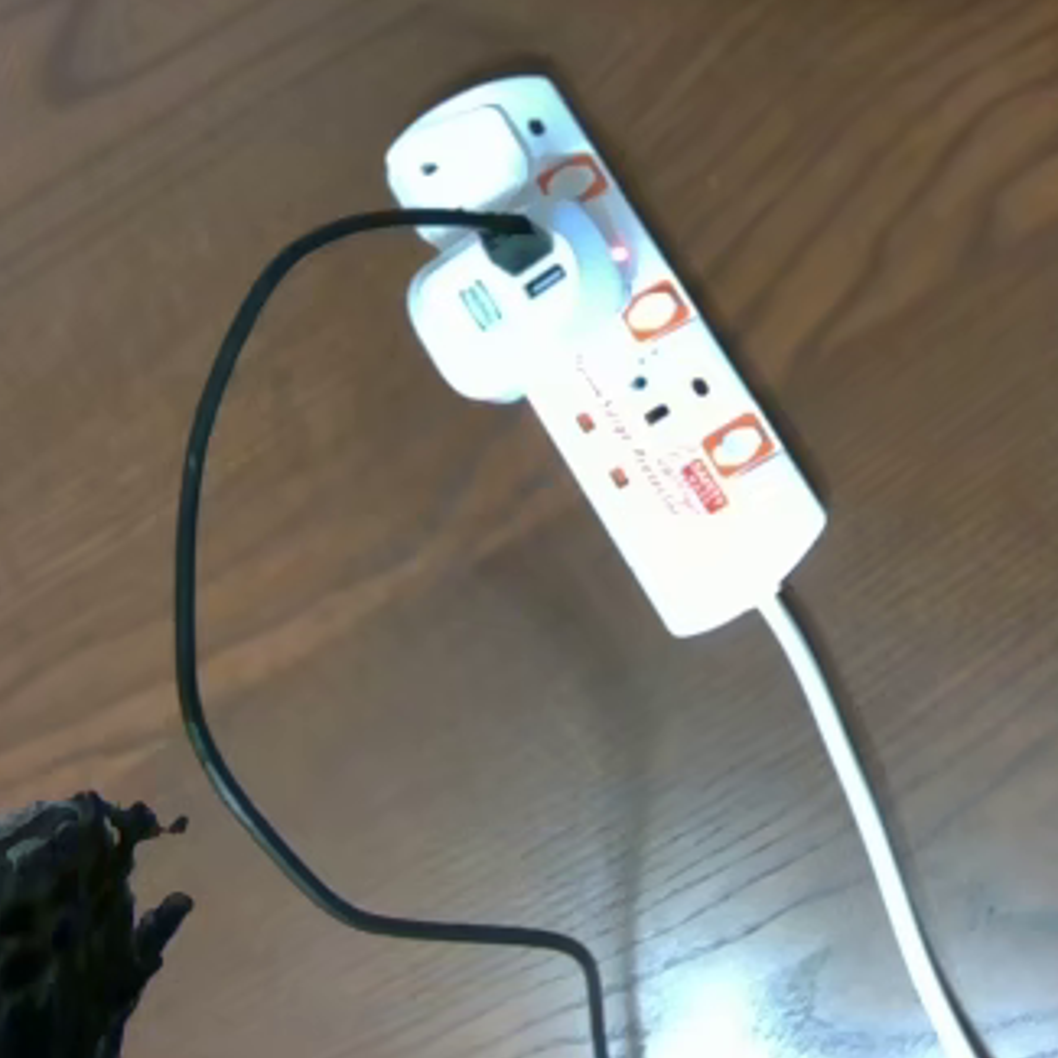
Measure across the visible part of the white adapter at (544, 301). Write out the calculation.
Physical span ≈ 20.6 cm
Opposite edges: (424, 114), (743, 609)
Span in the image = √((743 - 424)² + (609 - 114)²) = 589 px
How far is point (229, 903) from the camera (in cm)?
41.0
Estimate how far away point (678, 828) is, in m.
0.376
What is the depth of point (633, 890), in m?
0.378
